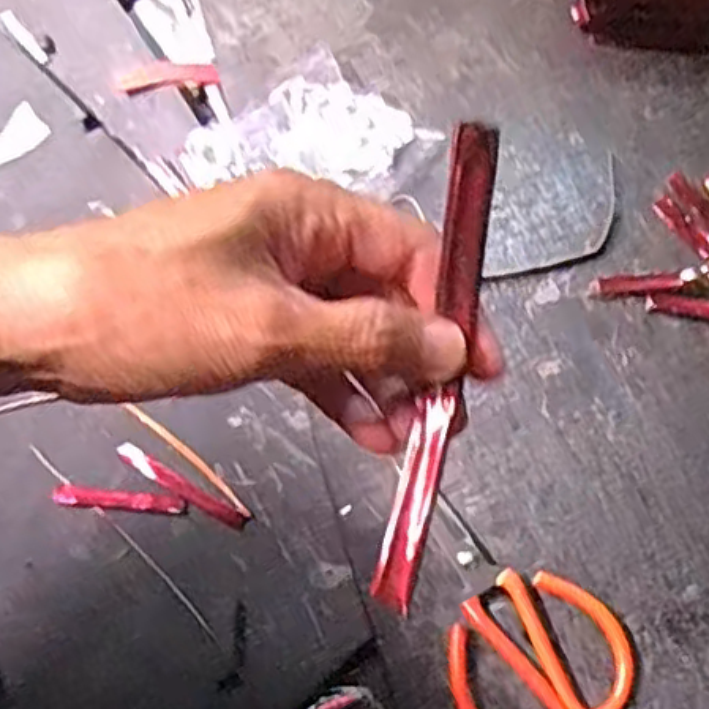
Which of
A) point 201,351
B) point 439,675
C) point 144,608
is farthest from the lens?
point 144,608

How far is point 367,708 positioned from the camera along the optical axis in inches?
22.23

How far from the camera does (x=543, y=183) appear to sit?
66.2cm

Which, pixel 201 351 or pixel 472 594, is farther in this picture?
pixel 472 594

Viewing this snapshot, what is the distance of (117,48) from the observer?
0.759 metres

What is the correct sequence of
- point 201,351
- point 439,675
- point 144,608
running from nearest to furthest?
point 201,351 < point 439,675 < point 144,608

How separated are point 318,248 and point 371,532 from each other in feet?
1.146

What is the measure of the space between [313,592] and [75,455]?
19.2cm

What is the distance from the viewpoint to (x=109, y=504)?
632 millimetres

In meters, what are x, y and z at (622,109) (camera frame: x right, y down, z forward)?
(0.198, -0.172, 0.680)

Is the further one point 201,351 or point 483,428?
point 483,428

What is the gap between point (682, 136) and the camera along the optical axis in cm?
66.2

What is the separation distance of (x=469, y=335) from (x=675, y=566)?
1.141ft

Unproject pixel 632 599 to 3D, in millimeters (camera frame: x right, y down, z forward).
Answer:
(180, 159, 547)

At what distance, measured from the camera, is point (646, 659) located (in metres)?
0.529

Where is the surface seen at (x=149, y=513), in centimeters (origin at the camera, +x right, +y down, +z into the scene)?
(-14.1, 11.4, 62.8)

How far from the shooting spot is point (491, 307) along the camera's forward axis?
0.627m

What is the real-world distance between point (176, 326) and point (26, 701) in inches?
17.05

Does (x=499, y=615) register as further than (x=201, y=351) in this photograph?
Yes

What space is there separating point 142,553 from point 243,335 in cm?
40.8

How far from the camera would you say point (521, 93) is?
69.8cm

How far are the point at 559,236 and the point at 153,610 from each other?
382 millimetres

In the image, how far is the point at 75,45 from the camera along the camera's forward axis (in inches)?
30.23
